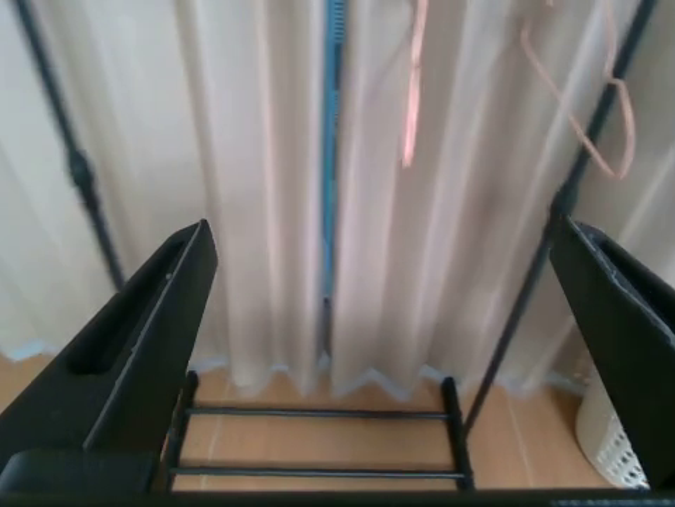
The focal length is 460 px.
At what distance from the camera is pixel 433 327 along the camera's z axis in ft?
4.123

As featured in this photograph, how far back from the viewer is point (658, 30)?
0.718 m

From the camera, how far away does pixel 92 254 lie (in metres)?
1.105

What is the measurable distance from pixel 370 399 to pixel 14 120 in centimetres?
106.7

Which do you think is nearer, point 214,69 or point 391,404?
point 214,69

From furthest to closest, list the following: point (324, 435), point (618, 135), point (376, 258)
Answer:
point (324, 435) → point (376, 258) → point (618, 135)

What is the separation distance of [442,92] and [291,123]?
265mm

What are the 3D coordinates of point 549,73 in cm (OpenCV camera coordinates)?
(35.2, -29.8, 75.2)

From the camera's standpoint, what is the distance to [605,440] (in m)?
1.108

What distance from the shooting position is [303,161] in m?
0.853

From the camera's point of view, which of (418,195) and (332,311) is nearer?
(418,195)

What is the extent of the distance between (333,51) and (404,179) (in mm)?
291

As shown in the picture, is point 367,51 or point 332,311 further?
point 332,311

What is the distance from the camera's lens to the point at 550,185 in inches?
34.85

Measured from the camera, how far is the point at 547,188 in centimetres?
88.7

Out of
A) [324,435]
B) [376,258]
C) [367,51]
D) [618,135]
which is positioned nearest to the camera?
[367,51]

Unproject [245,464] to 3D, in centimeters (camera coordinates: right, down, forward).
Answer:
(-23.4, 53.8, 118.8)

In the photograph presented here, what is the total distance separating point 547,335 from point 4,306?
145.0 centimetres

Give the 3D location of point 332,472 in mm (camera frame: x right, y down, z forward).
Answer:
(-11, 554, 1170)

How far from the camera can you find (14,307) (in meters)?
1.269

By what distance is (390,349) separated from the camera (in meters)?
1.264

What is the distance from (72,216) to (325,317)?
616mm

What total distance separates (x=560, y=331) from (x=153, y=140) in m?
1.049
